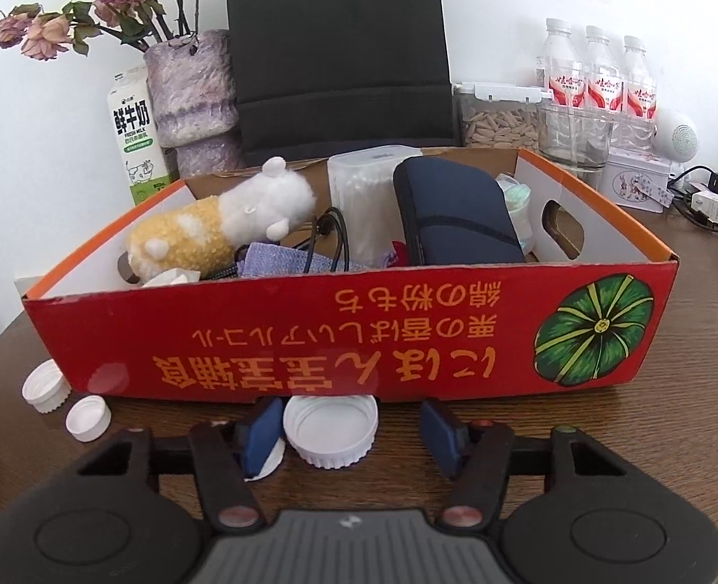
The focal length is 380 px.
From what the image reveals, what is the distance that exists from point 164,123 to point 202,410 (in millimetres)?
416

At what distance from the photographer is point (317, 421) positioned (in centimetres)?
15.4

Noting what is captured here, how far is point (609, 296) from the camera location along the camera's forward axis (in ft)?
0.417

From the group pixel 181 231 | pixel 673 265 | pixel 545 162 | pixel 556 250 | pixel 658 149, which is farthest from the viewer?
pixel 658 149

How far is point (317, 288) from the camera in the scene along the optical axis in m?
0.132

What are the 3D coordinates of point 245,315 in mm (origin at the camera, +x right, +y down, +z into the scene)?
(-43, 9, 140)

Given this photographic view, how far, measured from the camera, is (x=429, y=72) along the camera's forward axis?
1.178ft

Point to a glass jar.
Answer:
(574, 139)

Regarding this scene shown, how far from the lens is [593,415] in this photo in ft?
0.503

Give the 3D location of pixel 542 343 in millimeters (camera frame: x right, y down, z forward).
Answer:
(75, 20, 141)

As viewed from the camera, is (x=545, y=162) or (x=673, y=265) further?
(x=545, y=162)

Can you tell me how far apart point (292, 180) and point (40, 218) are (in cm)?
88.1

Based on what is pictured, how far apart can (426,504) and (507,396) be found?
0.069 metres

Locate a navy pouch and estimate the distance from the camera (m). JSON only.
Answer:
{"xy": [454, 214], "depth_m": 0.191}

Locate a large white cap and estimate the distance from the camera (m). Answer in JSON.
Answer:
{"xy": [332, 431], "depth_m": 0.150}

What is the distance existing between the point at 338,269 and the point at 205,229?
9.4cm

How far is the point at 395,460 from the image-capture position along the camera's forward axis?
0.495 ft

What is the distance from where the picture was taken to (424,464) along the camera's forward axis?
0.484ft

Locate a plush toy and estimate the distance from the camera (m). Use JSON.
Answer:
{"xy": [222, 221], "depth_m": 0.247}

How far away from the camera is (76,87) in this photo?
507 millimetres
